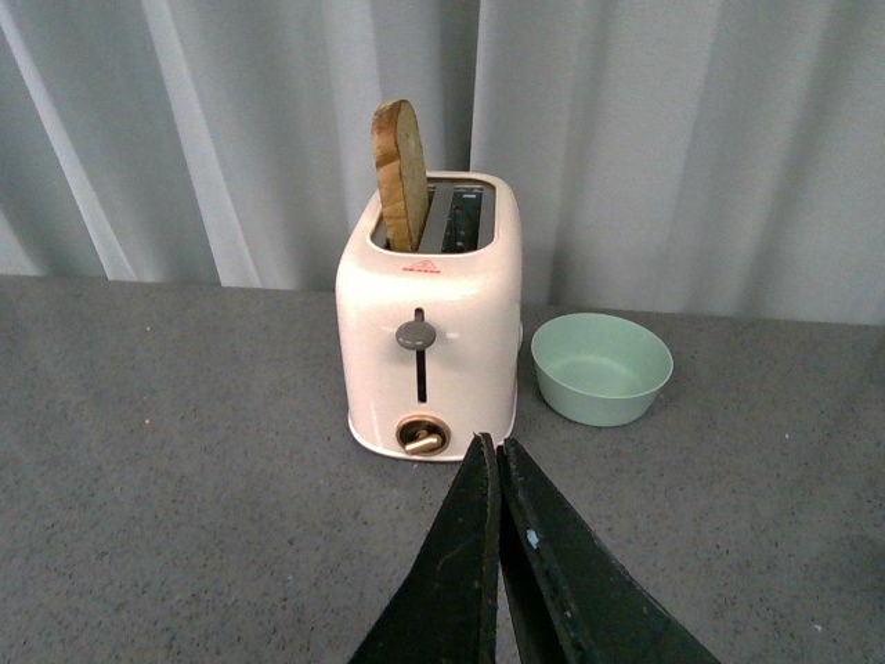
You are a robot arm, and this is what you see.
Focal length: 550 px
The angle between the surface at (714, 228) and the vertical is 2 degrees.
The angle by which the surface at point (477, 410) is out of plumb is 1 degree.
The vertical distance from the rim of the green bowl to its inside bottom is 1.8 inches.
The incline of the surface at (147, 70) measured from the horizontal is 87 degrees.
